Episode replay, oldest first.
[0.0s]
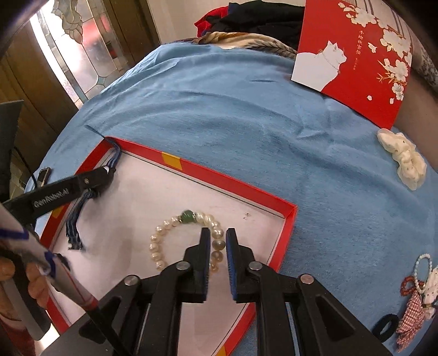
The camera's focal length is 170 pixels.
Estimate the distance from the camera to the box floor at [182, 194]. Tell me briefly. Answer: It's roughly 16.8 centimetres from the lens.
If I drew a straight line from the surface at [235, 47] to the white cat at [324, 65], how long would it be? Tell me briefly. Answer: Just about 25.2 centimetres.
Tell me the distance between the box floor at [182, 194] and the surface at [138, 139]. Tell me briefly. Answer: My estimate is 12.7 centimetres.
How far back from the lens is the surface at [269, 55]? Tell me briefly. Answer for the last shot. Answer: I'd say 29.4 centimetres.
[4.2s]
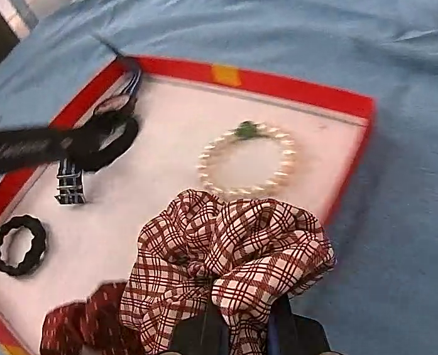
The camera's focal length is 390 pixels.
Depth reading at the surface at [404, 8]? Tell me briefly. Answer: It's roughly 33.3 centimetres from the lens.
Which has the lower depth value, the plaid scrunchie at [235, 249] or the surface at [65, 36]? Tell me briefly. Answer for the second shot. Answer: The plaid scrunchie at [235, 249] is in front.
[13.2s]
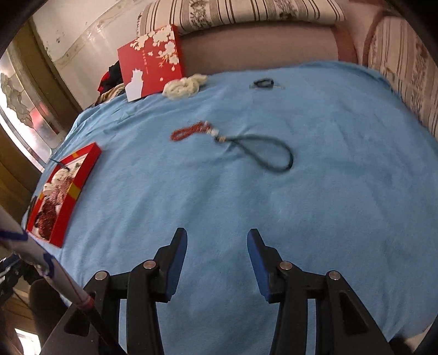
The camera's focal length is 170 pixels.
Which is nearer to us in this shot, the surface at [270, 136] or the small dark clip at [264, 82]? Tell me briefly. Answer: Closer: the surface at [270, 136]
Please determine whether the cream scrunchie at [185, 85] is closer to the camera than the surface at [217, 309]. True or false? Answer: false
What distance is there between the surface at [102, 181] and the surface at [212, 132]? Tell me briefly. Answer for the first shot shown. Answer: Roughly 15.3 centimetres.
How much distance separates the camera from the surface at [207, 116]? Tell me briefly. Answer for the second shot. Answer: Maybe 31.1 centimetres.
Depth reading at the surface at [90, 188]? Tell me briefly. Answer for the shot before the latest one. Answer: Depth: 30.2 centimetres.
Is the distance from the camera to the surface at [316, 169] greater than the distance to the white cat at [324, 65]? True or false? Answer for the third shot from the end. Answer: false
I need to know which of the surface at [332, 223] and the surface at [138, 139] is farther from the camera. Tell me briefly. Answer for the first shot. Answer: I think the surface at [138, 139].
